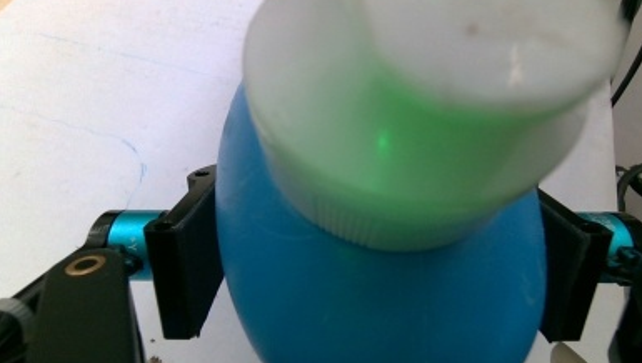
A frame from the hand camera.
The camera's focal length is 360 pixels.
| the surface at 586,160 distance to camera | 253 millimeters. |
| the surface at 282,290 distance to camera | 70 millimeters. |
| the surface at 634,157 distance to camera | 1174 millimeters. |
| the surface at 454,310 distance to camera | 68 millimeters. |
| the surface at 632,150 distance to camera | 1188 millimeters. |
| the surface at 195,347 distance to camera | 194 millimeters. |
